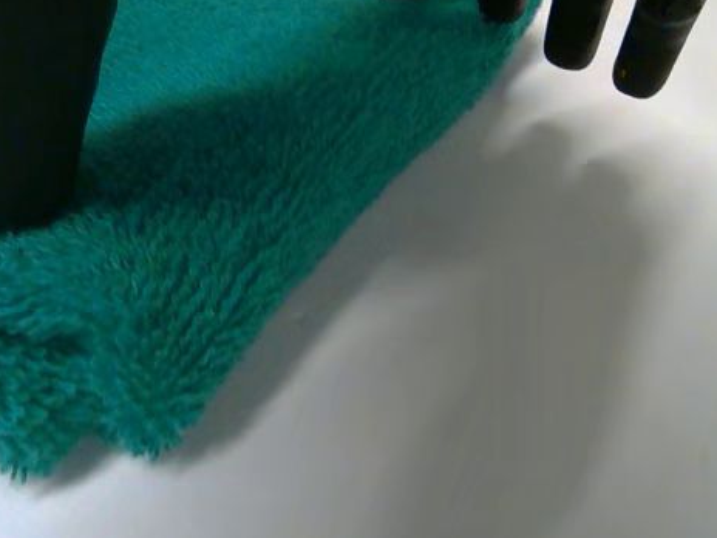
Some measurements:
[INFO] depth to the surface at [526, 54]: 0.286 m
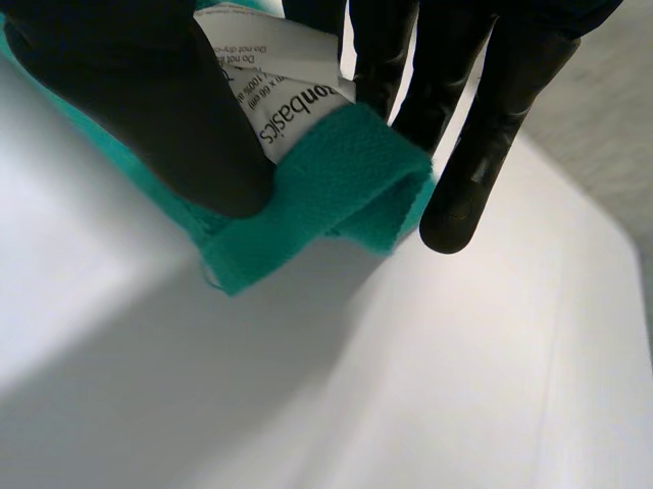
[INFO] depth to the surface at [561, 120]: 0.579 m
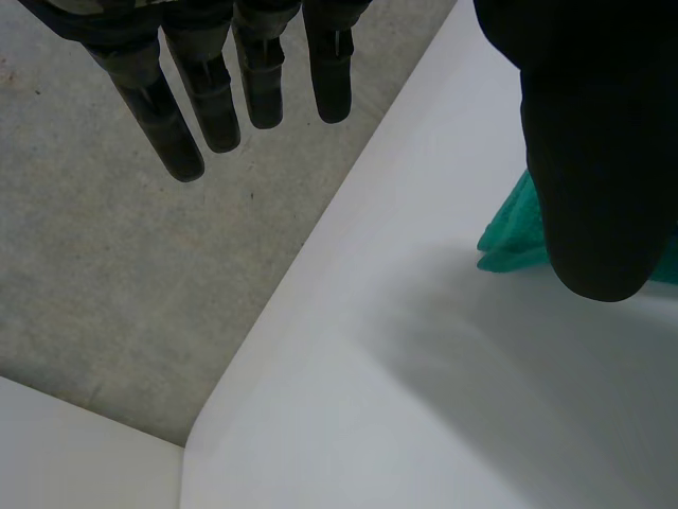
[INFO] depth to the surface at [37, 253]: 0.511 m
